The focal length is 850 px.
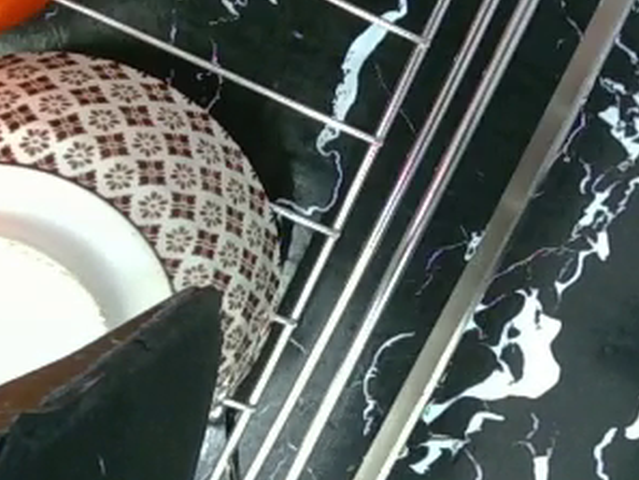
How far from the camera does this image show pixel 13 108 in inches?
7.84

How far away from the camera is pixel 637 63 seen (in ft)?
0.823

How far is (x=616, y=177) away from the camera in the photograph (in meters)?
0.262

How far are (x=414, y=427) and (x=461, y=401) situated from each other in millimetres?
18

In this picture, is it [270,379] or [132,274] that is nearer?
[132,274]

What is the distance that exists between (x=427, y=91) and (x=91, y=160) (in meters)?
0.107

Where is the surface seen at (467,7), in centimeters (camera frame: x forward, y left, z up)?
(24.7, -4.4, 7.0)

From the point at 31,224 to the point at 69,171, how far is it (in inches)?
0.56

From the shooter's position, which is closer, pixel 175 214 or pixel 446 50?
pixel 175 214

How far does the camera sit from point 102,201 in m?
0.191

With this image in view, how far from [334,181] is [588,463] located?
5.40 inches

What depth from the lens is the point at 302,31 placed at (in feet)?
0.824

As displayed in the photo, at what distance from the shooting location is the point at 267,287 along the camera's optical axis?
0.233 meters

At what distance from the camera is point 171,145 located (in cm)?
20.8

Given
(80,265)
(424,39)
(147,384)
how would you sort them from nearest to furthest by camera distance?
1. (147,384)
2. (80,265)
3. (424,39)

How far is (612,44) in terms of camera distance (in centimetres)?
25.0

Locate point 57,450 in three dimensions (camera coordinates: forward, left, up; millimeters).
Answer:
(99, 28, -23)

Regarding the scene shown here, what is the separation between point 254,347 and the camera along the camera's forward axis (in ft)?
0.771

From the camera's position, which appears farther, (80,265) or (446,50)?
(446,50)

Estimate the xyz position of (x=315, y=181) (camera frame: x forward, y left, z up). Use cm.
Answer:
(26.5, 0.1, 1.8)

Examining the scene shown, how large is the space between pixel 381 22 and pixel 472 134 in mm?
53

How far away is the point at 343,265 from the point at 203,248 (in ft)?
0.259

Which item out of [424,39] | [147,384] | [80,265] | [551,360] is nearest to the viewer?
[147,384]
